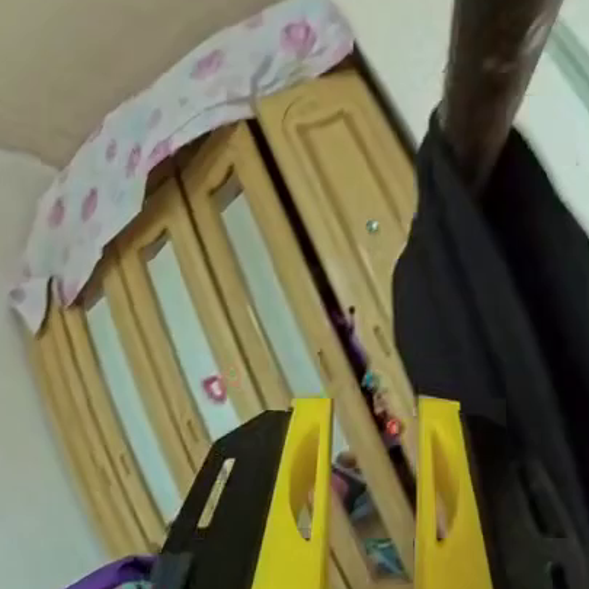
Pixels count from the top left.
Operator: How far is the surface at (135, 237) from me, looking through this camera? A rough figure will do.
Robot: Looks like 147 cm.
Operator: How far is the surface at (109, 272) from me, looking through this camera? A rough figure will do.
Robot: Looks like 149 cm.
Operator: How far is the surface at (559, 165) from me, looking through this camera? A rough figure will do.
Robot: Looks like 89 cm.
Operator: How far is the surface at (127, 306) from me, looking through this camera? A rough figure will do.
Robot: Looks like 143 cm.
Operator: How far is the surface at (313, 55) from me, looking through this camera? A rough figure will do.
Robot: Looks like 121 cm.
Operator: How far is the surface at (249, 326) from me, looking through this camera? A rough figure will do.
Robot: Looks like 120 cm.
